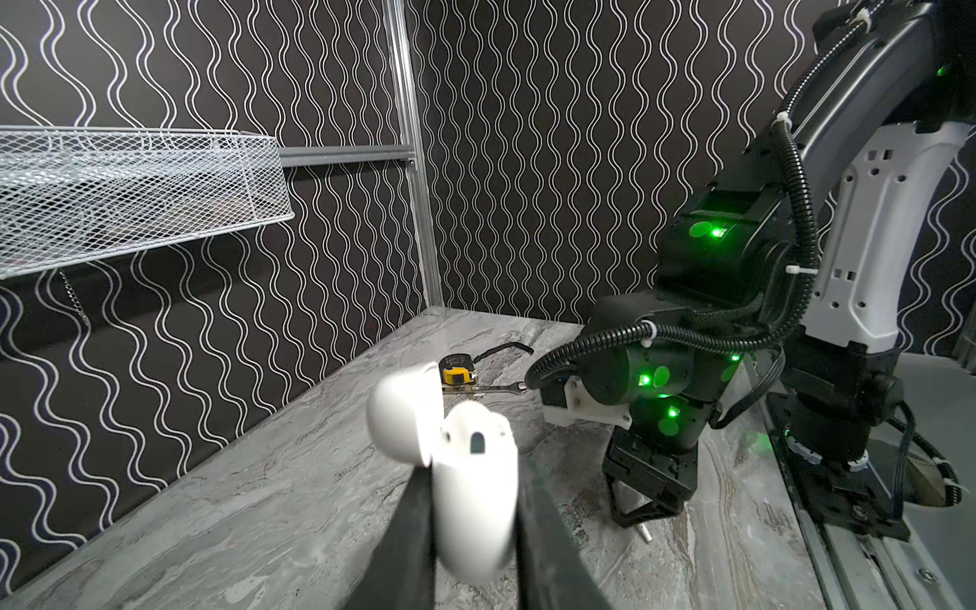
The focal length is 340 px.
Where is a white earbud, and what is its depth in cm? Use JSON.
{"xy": [476, 454], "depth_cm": 7.3}
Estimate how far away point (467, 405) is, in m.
0.08
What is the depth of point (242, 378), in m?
0.59
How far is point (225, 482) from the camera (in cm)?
46.6
